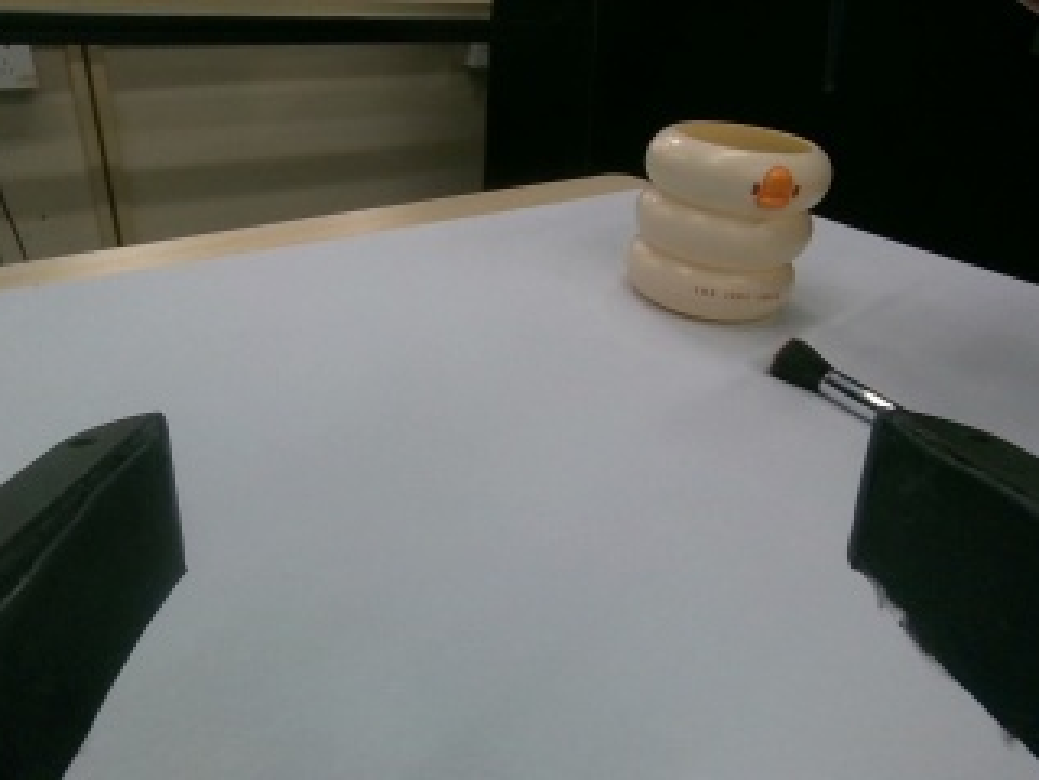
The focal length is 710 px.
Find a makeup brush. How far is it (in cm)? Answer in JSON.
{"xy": [829, 381], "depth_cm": 35.0}
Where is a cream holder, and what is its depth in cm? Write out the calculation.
Pixel: (728, 222)
Opposite edges: (636, 204), (808, 238)
Size in pixels = √((808 - 636)² + (238 - 204)²) = 175 px
True size ≈ 9.7 cm
Distance from the camera = focal length · true size / size in pixels = 710 · 9.7 / 175 = 39.4 cm
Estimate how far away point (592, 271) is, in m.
0.476
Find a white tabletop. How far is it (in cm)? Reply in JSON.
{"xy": [407, 424], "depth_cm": 30.9}
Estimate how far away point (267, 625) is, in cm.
21.4
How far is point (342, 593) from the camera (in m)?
0.227
